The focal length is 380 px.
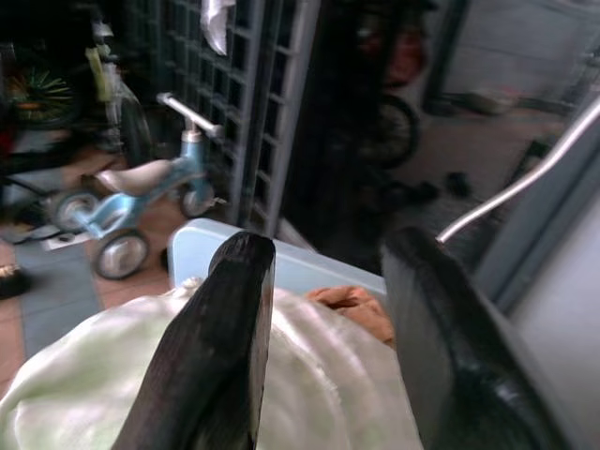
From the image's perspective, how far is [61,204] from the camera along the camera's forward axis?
1350 mm

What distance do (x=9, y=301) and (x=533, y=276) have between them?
1.259 meters

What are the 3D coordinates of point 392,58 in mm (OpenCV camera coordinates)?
(216, -382, 894)

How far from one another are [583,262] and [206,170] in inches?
42.03

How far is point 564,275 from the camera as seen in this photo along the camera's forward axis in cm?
57.4

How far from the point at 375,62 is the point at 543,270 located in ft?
1.999

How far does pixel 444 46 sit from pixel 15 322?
1.265 m

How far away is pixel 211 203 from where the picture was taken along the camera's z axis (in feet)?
4.335

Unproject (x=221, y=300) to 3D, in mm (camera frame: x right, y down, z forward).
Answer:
(-14, 14, 65)

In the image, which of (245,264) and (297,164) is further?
(297,164)

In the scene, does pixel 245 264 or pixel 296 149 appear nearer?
pixel 245 264

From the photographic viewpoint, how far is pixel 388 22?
880 mm

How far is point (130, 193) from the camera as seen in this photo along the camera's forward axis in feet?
3.444

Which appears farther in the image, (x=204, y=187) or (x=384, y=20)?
(x=204, y=187)

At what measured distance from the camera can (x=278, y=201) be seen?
1.066 metres

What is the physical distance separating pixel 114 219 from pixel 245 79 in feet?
1.879

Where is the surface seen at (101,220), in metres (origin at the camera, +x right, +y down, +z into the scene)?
(-0.606, 0.002, 1.147)

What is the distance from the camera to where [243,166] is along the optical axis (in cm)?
115.3

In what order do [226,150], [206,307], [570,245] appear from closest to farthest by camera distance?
[206,307]
[570,245]
[226,150]

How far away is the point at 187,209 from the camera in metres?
1.266

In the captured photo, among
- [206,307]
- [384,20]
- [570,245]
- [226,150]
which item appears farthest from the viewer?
[226,150]

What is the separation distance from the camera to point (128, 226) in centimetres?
111.6

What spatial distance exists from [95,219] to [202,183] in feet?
1.122
